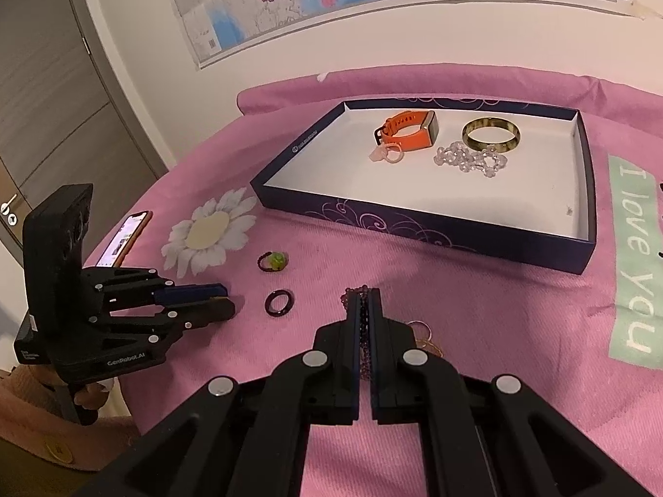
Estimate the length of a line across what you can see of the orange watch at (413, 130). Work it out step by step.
Physical span ≈ 6.7 cm
Opposite edges: (375, 130), (438, 130)
Span in pixels = 438 - 375 = 63 px
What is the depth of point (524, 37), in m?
0.28
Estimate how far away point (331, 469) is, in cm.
11.7
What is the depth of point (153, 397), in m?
0.17
